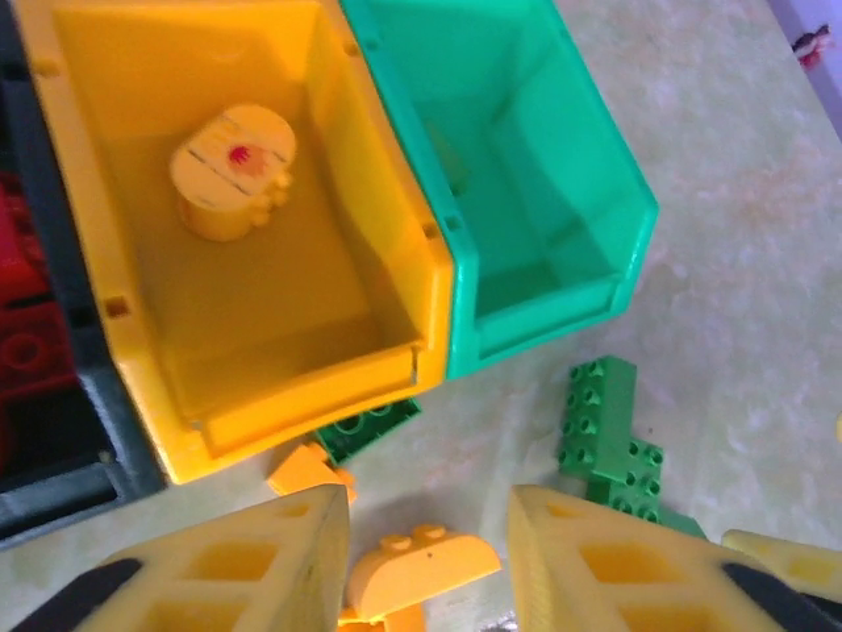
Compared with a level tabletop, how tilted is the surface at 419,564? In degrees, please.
1
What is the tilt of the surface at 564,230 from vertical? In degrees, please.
2
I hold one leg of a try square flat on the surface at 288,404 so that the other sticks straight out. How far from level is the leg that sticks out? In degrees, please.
43
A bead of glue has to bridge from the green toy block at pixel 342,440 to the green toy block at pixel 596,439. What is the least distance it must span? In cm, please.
9
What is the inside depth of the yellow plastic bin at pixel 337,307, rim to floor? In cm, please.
8
